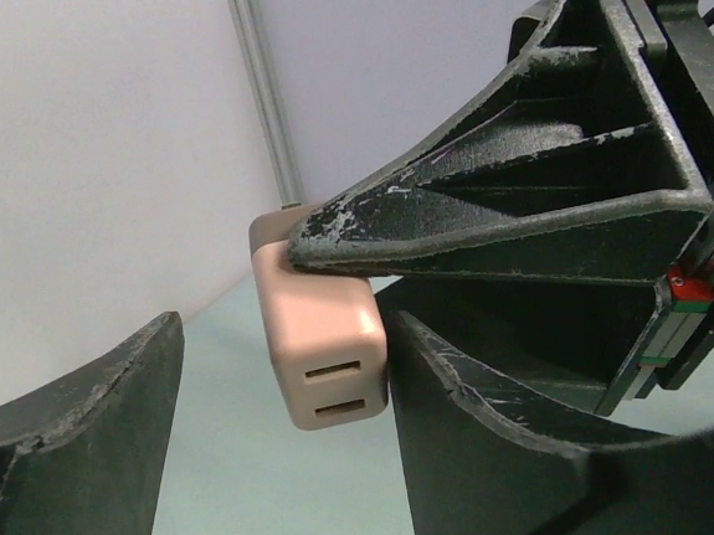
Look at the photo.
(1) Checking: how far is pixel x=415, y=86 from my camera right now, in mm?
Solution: 692 millimeters
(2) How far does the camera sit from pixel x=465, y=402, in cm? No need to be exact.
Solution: 9 centimeters
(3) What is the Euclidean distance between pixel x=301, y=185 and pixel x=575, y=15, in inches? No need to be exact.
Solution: 31 inches
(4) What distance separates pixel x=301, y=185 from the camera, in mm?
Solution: 909 millimeters
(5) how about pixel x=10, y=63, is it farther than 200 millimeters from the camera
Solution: yes
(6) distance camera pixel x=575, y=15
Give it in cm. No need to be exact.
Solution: 15 centimeters
